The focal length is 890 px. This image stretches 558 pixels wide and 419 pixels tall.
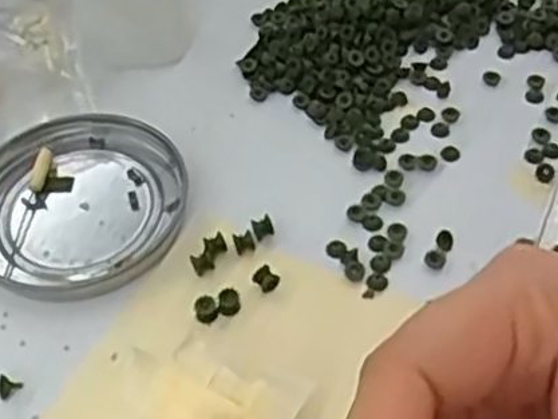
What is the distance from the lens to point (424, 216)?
0.318m

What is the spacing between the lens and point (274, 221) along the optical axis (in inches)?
12.61

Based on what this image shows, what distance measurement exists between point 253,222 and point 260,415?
0.298ft

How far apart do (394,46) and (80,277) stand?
160 mm

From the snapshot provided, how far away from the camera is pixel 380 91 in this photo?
35.5 centimetres

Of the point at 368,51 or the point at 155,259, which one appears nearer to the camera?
the point at 155,259

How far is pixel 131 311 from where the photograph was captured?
0.301m

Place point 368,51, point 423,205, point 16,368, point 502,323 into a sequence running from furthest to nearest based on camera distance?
point 368,51 > point 423,205 > point 16,368 > point 502,323

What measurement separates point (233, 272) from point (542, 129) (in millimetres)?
134

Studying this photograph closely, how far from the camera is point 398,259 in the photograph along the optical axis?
12.14 inches

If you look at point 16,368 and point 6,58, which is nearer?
point 16,368

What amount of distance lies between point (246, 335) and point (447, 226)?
0.081 metres

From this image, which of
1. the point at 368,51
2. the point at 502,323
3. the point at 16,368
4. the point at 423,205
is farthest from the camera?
the point at 368,51

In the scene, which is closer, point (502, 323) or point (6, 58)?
point (502, 323)

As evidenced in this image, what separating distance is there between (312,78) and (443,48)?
6.1 cm

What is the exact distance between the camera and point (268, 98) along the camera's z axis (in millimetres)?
360

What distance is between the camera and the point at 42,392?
286 millimetres

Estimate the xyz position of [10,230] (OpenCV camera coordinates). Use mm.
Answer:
(-97, 7, 325)

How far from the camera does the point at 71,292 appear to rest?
1.006 ft

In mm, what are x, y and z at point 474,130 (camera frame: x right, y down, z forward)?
(77, -31, 343)

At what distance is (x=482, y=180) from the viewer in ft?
1.082

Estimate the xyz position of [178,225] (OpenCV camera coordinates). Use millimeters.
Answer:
(-36, 6, 322)

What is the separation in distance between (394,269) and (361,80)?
0.088m
